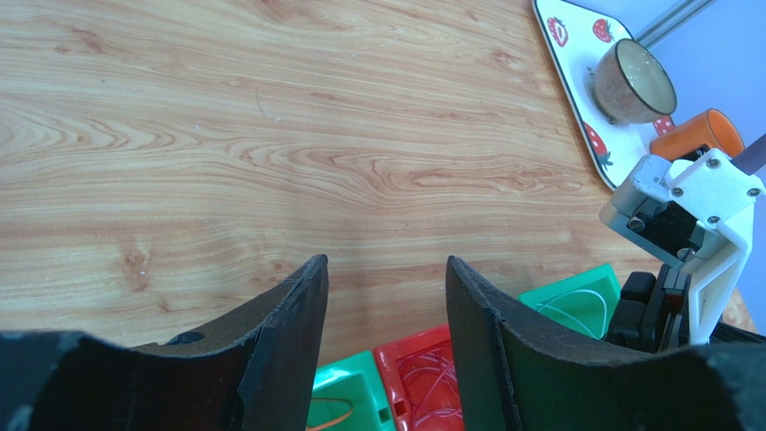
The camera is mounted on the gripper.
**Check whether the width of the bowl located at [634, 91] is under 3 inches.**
Nope

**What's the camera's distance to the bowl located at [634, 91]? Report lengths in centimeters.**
Roughly 51.7 centimeters from the viewpoint.

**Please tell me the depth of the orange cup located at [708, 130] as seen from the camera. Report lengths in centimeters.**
I'd say 53.8 centimeters.

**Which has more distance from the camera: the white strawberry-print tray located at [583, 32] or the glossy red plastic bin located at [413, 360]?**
The white strawberry-print tray is the farther one.

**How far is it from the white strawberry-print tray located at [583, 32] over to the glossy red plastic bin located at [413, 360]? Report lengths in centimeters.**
Best guess: 66.6 centimeters.

